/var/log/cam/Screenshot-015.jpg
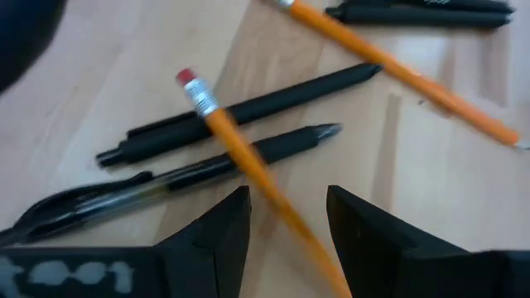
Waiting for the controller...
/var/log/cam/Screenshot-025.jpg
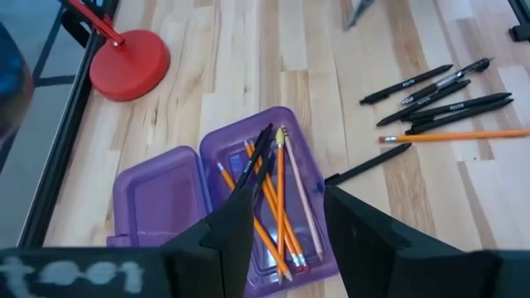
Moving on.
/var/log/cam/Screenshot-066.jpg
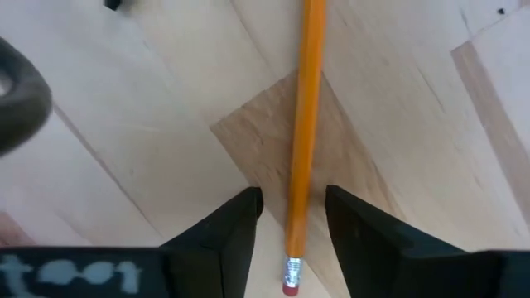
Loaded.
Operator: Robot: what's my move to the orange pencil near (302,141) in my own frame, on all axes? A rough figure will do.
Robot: About 2 millimetres to the right, 28 millimetres up and 12 millimetres back.
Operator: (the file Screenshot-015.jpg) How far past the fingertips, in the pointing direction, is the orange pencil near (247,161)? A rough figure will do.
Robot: Around 10 millimetres to go.
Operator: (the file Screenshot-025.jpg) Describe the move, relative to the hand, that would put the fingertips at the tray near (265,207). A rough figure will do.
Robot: Estimate: 13 millimetres to the left, 135 millimetres down and 210 millimetres forward.
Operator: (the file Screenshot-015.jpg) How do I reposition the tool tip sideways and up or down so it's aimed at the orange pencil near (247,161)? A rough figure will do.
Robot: 18 millimetres to the left and 12 millimetres up should do it.
